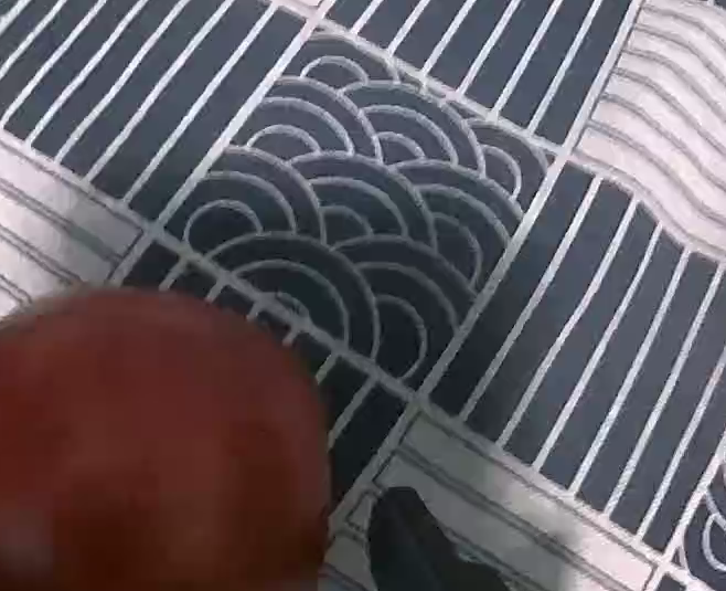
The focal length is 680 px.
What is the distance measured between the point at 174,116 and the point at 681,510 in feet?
0.518

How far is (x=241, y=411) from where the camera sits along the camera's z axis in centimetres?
9.2

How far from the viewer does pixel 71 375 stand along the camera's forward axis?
86mm

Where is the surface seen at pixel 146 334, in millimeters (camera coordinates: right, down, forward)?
(-31, 5, 93)

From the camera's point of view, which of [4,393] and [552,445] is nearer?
[4,393]

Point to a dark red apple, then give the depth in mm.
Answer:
(140,493), 82 mm

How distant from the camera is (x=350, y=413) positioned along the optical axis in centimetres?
14.9

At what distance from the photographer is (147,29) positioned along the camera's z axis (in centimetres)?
16.6

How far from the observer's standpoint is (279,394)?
0.099 m

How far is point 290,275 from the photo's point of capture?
15.6 cm

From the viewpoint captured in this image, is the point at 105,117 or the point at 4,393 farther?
the point at 105,117

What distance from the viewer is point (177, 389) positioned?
0.292 ft

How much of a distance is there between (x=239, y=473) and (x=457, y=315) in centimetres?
8.0

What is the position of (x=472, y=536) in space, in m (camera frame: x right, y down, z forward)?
(0.026, 0.052, 0.143)

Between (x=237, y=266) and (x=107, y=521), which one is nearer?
(x=107, y=521)

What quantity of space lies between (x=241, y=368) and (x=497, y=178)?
9.5 centimetres

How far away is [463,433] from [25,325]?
0.096 meters

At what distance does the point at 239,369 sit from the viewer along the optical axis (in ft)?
0.315
